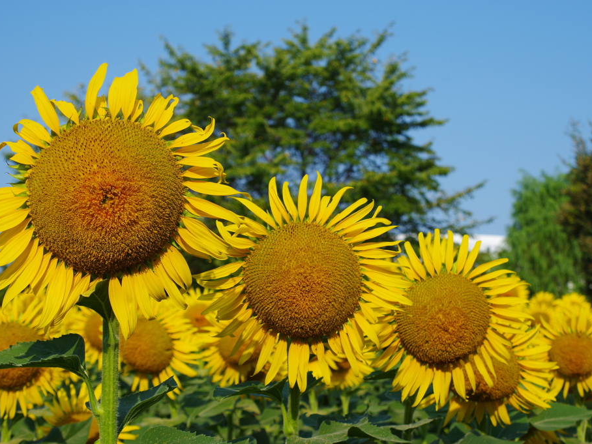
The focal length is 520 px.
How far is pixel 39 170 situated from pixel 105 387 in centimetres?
82

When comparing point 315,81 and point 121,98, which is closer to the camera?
point 121,98

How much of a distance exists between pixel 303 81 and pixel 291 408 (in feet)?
108

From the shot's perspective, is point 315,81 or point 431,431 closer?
point 431,431

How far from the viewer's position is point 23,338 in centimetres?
354

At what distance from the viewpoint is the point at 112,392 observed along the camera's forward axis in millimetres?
1918

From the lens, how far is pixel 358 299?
2235 mm

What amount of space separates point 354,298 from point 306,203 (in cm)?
45

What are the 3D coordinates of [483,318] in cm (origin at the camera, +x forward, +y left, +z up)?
(260, -93, -48)

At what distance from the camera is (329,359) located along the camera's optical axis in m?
2.23

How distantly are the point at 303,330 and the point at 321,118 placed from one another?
29.9 metres

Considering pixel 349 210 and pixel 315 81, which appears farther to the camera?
pixel 315 81

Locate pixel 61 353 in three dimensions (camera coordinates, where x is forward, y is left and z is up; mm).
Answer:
(1912, 854, -478)

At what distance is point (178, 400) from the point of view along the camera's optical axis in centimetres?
466

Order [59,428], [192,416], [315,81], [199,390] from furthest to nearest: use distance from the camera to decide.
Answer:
[315,81] → [199,390] → [192,416] → [59,428]

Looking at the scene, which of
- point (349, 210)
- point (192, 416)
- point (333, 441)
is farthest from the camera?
point (192, 416)

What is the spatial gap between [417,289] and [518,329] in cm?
58

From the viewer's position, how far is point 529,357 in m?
3.15

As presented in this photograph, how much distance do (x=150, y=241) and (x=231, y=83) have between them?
32086 millimetres

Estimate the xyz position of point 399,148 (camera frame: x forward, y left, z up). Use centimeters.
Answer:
(3251, -640, 457)

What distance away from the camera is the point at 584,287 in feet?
75.1

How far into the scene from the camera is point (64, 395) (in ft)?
12.9

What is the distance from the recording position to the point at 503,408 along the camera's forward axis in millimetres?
2996
